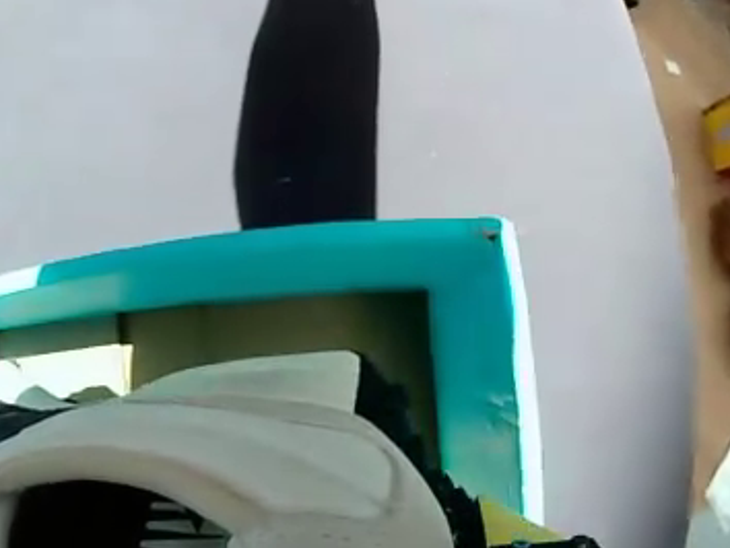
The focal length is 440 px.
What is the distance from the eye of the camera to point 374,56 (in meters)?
0.31

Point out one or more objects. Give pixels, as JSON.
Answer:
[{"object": "shoe", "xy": [198, 505]}]

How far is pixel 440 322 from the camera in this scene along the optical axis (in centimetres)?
25.2

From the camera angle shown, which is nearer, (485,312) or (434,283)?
(485,312)

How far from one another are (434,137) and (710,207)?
55.14 inches

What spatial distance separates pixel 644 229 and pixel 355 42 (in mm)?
277

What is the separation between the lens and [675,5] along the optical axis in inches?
49.45

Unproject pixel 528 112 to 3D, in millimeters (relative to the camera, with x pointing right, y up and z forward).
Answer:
(123, 131, 310)

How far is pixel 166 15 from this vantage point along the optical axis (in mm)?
304

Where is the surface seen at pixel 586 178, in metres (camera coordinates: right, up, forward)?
(0.170, 0.080, 0.306)

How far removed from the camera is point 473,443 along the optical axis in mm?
197

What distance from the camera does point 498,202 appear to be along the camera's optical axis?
0.30 metres

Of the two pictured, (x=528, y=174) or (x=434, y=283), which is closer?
(x=434, y=283)

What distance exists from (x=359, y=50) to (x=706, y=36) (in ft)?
6.34

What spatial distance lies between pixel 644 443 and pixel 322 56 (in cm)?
40.2

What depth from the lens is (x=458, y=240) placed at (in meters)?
0.15

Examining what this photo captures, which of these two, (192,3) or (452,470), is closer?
(452,470)

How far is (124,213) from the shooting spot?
0.28 meters
